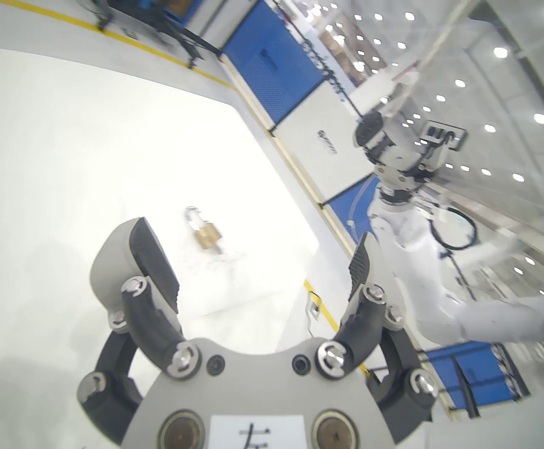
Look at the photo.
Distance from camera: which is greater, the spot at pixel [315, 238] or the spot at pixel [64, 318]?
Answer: The spot at pixel [315, 238].
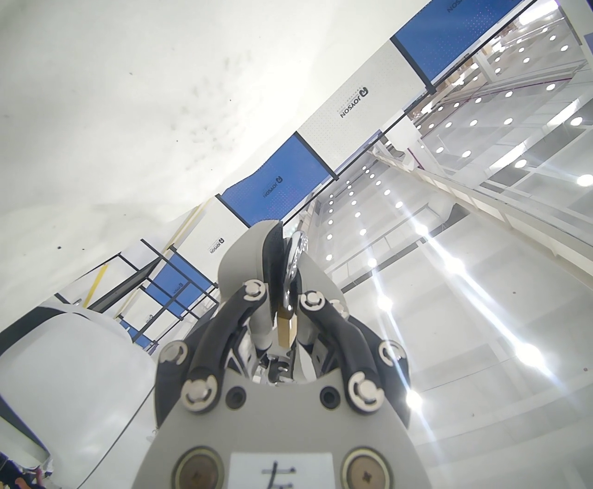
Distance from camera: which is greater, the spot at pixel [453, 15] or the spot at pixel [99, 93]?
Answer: The spot at pixel [453, 15].
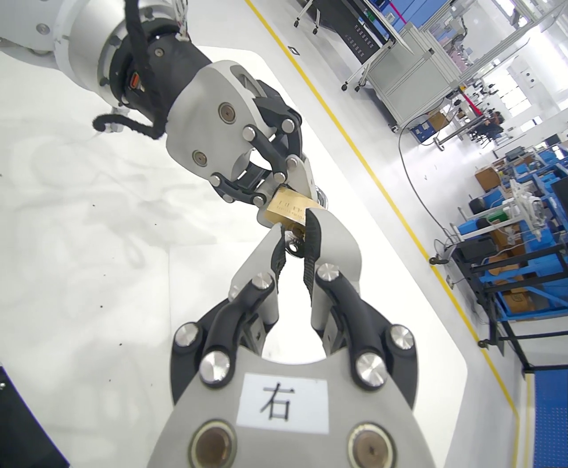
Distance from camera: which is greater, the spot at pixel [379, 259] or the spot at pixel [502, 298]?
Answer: The spot at pixel [502, 298].
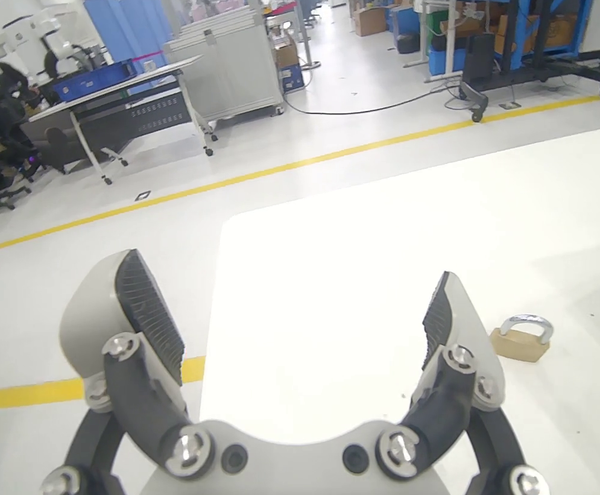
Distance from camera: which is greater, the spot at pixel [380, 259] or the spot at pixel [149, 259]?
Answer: The spot at pixel [149, 259].
